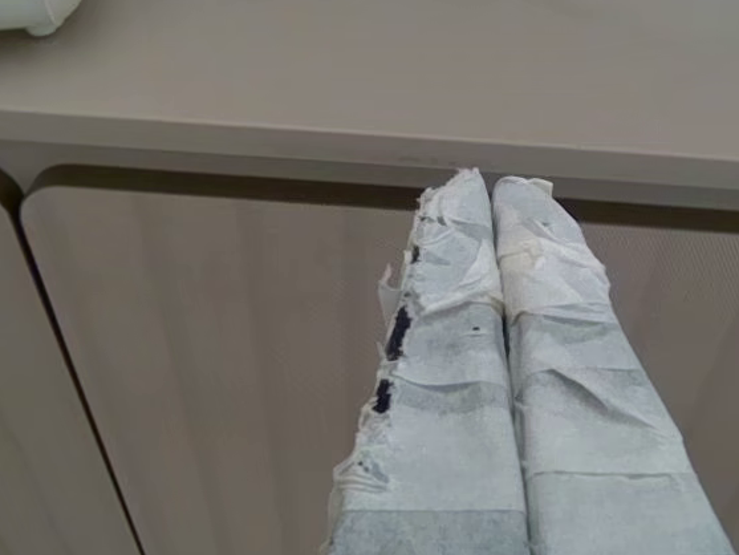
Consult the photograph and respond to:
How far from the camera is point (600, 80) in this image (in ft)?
1.203

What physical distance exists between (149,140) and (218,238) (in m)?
0.053

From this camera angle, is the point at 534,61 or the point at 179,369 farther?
the point at 179,369

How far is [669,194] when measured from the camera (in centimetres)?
34.3

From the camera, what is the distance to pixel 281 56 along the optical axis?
37.6 centimetres

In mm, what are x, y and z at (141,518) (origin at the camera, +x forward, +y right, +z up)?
(562, -143, -152)

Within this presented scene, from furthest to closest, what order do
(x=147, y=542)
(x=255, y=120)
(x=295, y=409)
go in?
1. (x=147, y=542)
2. (x=295, y=409)
3. (x=255, y=120)

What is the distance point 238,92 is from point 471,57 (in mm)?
103

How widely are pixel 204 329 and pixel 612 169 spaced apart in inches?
8.09

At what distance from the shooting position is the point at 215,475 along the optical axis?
0.516 m

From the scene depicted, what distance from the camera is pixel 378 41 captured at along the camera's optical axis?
0.384m

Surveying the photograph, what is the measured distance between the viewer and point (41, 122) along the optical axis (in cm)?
34.7

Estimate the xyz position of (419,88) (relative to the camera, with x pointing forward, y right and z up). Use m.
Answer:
(0.359, 0.022, 0.079)

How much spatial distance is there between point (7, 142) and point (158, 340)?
0.119 metres

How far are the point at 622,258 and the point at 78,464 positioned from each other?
0.339m

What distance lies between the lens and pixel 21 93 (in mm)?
353

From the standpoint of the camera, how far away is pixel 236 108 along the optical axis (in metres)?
0.347

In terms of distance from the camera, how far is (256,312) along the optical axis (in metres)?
0.411

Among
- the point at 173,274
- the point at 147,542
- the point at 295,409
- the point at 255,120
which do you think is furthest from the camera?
the point at 147,542

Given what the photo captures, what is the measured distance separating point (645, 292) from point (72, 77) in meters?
0.260

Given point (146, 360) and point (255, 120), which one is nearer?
point (255, 120)

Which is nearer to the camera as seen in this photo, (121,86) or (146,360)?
(121,86)

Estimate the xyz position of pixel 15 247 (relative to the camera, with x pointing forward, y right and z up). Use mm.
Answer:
(393, -156, 14)
